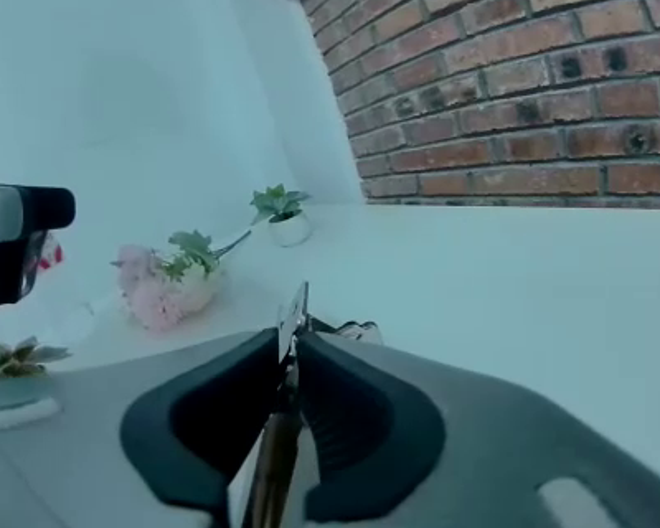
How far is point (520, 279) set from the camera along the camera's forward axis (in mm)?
172

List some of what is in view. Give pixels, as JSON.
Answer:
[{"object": "metal clip", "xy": [284, 416]}]

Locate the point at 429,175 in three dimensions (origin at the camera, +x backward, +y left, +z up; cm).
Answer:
(-50.6, -21.8, 18.1)

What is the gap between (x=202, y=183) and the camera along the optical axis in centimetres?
52.2

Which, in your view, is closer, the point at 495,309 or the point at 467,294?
the point at 495,309

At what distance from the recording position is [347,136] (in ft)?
1.952

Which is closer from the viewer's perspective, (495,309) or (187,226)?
(495,309)

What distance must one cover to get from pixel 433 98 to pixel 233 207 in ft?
1.676

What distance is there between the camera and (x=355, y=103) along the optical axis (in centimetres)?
52.2

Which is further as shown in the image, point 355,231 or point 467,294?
point 355,231

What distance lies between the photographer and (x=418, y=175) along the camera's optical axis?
1.723 ft

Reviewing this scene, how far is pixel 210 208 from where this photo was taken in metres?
0.547

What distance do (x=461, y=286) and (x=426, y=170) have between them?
1.288ft

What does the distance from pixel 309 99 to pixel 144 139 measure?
0.403 metres

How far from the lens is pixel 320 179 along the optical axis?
22.88 inches

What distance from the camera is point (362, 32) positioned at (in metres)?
0.402

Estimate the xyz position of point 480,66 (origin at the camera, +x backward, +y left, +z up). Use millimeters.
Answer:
(-318, -271, 313)

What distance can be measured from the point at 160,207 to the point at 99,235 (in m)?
0.153
